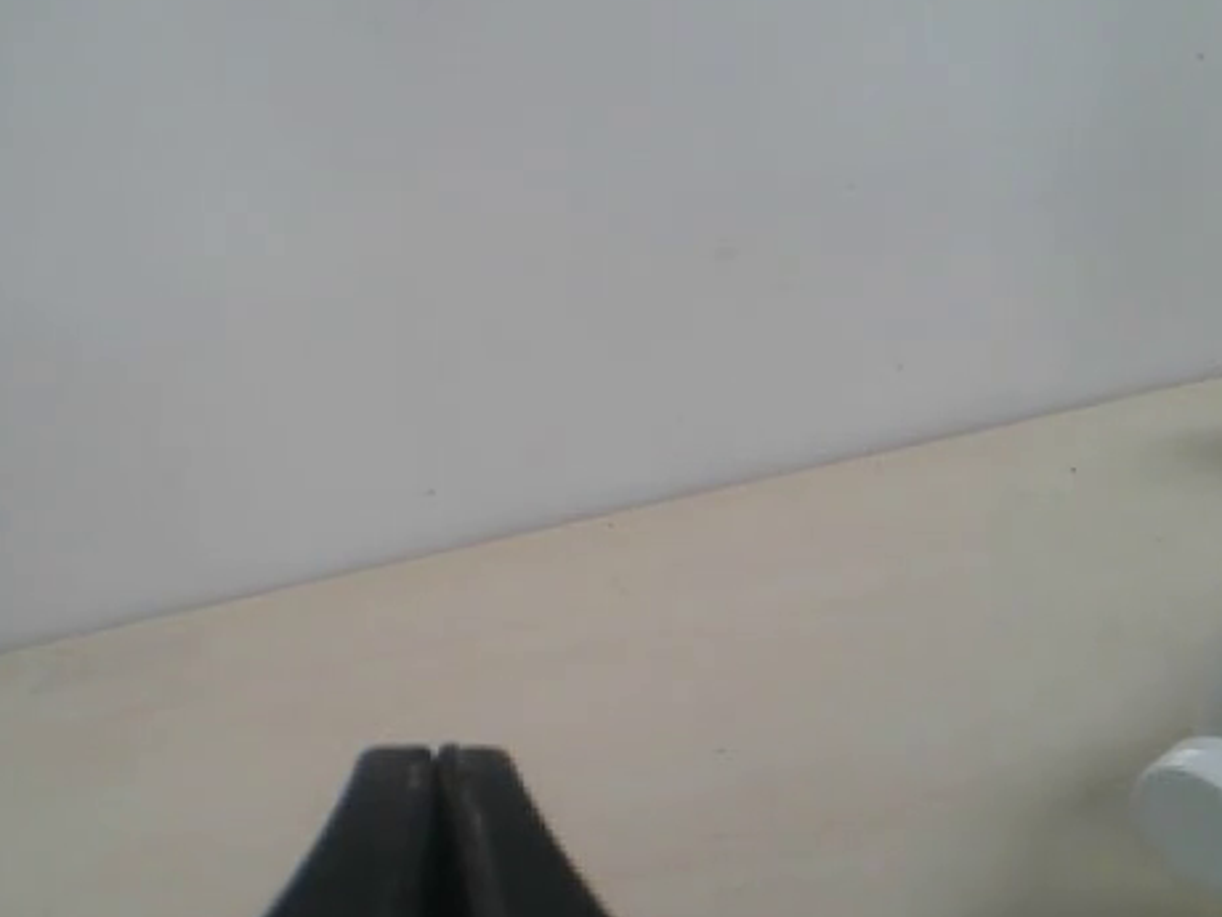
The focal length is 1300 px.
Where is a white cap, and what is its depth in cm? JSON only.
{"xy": [1210, 804], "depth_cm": 31.1}
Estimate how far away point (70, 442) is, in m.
0.66
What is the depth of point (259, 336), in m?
0.64
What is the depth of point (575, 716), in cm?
52.5
